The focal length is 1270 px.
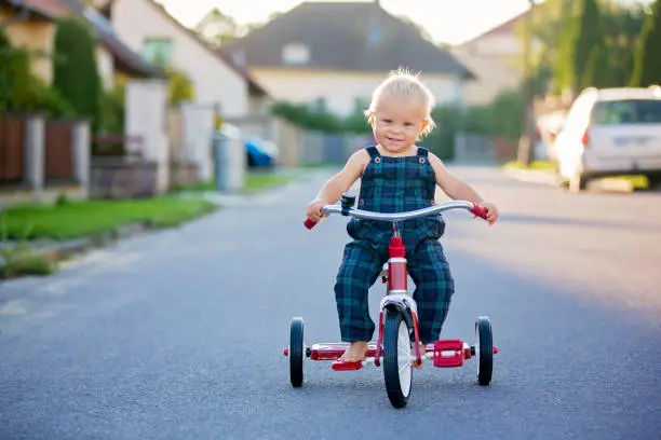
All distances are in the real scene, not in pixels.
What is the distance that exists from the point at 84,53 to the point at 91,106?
991 millimetres

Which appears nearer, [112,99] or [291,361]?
[291,361]

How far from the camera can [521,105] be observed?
7038cm

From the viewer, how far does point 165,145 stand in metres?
24.5

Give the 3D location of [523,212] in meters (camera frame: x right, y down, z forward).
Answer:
(2.84, -0.10, 18.67)

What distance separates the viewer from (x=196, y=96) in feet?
181

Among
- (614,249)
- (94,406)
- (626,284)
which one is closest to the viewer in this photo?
(94,406)

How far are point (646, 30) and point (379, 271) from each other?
29148 millimetres

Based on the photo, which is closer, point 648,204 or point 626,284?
point 626,284

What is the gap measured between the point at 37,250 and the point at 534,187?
18.3m

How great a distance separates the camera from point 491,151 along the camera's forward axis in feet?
235

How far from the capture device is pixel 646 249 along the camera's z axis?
41.4 feet

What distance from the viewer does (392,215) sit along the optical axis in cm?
513

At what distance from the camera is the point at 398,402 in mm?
5062

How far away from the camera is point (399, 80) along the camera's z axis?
5457 millimetres

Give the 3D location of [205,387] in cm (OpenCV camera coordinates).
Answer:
(-56, 75, 569)

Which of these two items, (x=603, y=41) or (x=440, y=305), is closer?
(x=440, y=305)

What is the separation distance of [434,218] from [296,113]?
60.4m

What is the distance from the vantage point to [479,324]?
18.5 feet

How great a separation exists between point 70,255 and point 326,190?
7259 millimetres

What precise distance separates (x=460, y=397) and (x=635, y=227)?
10.6 metres

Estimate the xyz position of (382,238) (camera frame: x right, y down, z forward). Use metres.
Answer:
(0.22, 0.08, 5.42)

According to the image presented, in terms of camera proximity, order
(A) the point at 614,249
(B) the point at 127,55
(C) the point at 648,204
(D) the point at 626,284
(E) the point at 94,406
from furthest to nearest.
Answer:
(B) the point at 127,55, (C) the point at 648,204, (A) the point at 614,249, (D) the point at 626,284, (E) the point at 94,406
